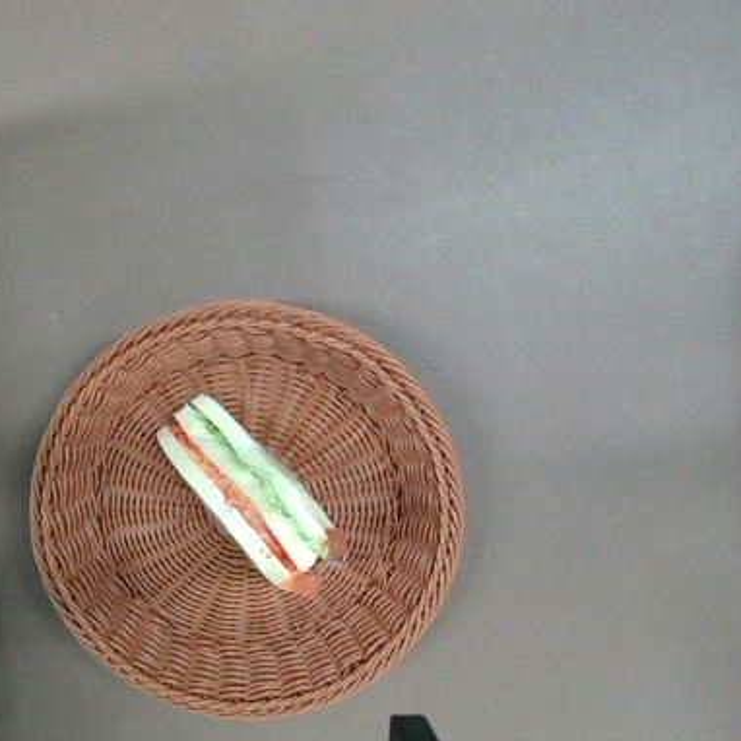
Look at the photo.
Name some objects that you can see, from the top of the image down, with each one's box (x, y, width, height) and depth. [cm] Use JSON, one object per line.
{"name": "brown wicker basket", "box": [31, 301, 433, 417], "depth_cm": 55.5}
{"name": "sandwich", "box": [157, 396, 190, 201], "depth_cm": 46.1}

